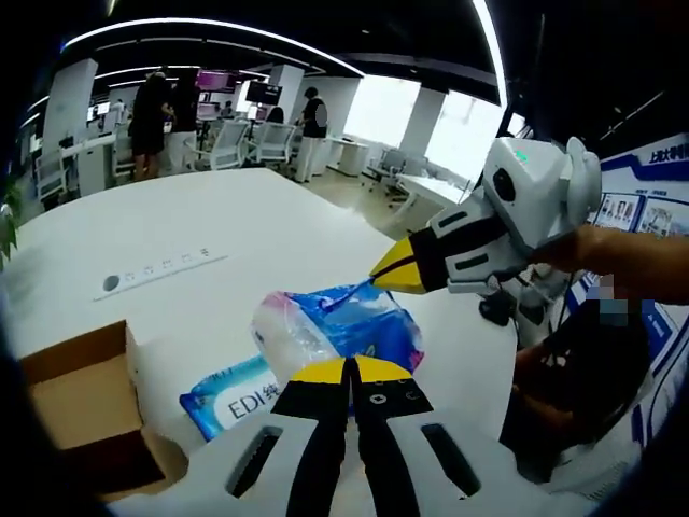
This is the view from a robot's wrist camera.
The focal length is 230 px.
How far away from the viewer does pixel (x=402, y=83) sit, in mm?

roughly 4075 millimeters

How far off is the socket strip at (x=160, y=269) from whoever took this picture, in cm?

roughly 30 centimeters

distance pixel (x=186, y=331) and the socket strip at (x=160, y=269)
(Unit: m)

roughly 0.15 meters

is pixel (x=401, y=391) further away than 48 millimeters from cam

yes

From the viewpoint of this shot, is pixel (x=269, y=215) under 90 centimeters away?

yes

